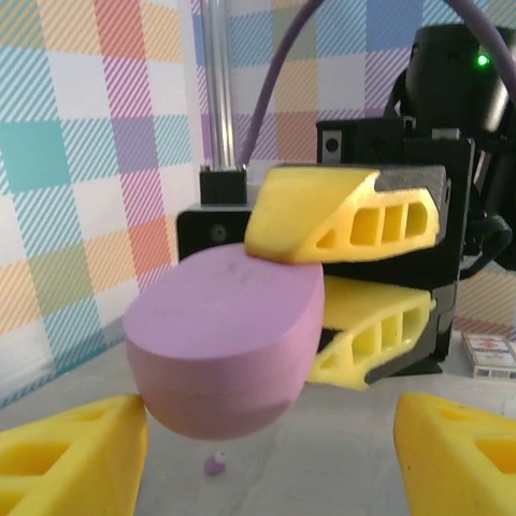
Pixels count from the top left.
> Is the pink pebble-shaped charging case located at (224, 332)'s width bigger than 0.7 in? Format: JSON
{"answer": true}
